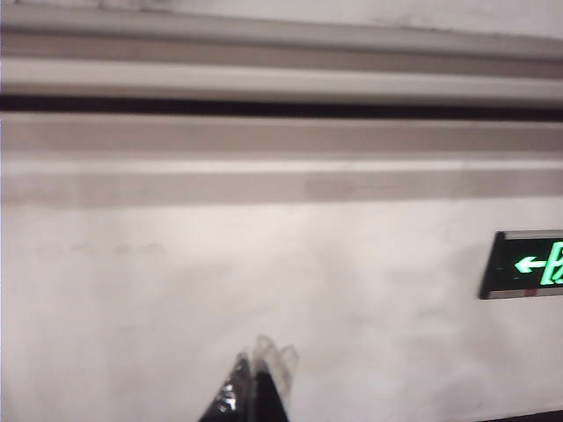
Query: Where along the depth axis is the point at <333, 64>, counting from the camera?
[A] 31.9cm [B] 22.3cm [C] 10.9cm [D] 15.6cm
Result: [A]
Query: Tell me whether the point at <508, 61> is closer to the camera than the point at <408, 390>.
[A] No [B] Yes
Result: [B]
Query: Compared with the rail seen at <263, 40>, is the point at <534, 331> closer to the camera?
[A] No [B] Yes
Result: [A]
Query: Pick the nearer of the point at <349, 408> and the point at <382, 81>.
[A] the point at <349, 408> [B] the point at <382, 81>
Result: [B]
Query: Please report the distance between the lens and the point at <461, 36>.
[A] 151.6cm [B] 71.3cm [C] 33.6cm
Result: [C]
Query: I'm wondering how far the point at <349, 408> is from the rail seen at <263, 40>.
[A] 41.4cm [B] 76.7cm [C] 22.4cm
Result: [B]
